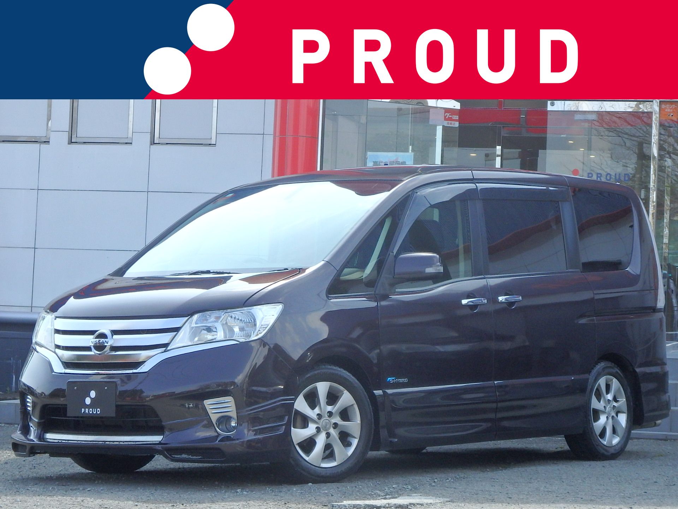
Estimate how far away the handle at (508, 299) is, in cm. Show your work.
Endpoints: (497, 300), (522, 299)
Physical size ~ 14.2 cm
Size in the image = sqrt((522 - 497)**2 + (300 - 299)**2) = 25 px
Focal length ~ 2080 px
Depth = focal length * physical size / size in the image = 2080 * 14.2 / 25 = 1181.4 cm
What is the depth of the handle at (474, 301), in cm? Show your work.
Endpoints: (461, 302), (487, 301)
Physical size ~ 14.6 cm
Size in the image = sqrt((487 - 461)**2 + (302 - 301)**2) = 26 px
Depth = focal length * physical size / size in the image = 2080 * 14.6 / 26 = 1168.0 cm
